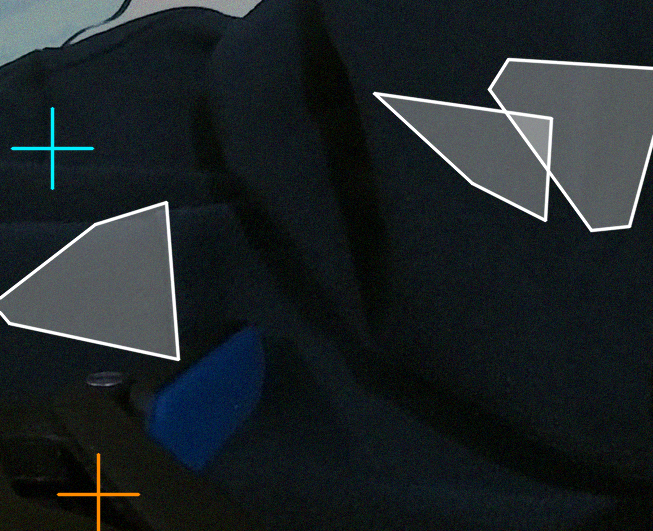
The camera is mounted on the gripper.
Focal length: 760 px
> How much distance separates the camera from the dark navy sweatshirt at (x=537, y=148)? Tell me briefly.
Maybe 154 mm.
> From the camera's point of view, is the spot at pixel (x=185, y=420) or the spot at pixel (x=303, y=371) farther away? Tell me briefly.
That would be the spot at pixel (x=303, y=371).
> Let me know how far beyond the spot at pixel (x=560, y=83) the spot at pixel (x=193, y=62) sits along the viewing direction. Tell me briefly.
It's 54 mm deeper.
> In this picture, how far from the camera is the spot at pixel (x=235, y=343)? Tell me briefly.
123 mm from the camera.
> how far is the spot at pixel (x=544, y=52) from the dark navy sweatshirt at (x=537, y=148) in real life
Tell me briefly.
My estimate is 29 mm.
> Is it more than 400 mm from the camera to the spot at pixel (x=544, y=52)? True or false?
False
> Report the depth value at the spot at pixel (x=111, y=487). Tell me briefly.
Close to 80 mm.
